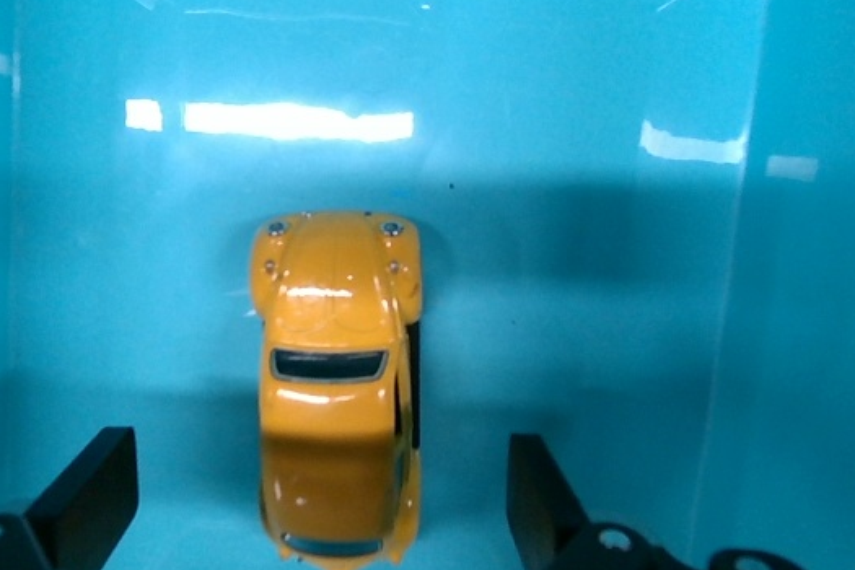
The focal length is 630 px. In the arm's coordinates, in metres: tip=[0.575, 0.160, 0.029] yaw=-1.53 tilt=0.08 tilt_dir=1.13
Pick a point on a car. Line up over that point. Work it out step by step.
Car: at (334, 276)
Where the gripper would land: (323, 468)
Error right in the picture ≈ 0.003 m
Error up in the picture ≈ 0.050 m
Picture right, in the arm's axes = (cos(yaw), sin(yaw)) = (cos(-1.53), sin(-1.53)) = (0.041, -0.999)
Picture up, in the arm's axes = (-sin(yaw), cos(yaw)) = (0.999, 0.041)
Move = error right * picture right + error up * picture up = 0.003 * (0.041, -0.999) + 0.050 * (0.999, 0.041) = (0.050, -0.001) m
Target = tip + move = (0.575, 0.160) + (0.050, -0.001) = (0.625, 0.159) m
Distance to move = sqrt(0.050^2 + (-0.001)^2) = 0.050 m
Lined up already (within 0.02 m)? 0.050 >= 0.02, so no
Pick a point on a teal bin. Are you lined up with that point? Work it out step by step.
Teal bin: at (583, 52)
Where the gripper would land: (323, 468)
Error right in the picture ≈ 0.074 m
Error up in the picture ≈ 0.111 m
Picture right, in the arm's axes = (cos(yaw), sin(yaw)) = (cos(-1.53), sin(-1.53)) = (0.041, -0.999)
Picture up, in the arm's axes = (-sin(yaw), cos(yaw)) = (0.999, 0.041)
Move = error right * picture right + error up * picture up = 0.074 * (0.041, -0.999) + 0.111 * (0.999, 0.041) = (0.114, -0.069) m
Target = tip + move = (0.575, 0.160) + (0.114, -0.069) = (0.689, 0.091) m
Distance to move = sqrt(0.114^2 + (-0.069)^2) = 0.133 m
Lined up (within 0.02 m)? 0.133 >= 0.02, so no
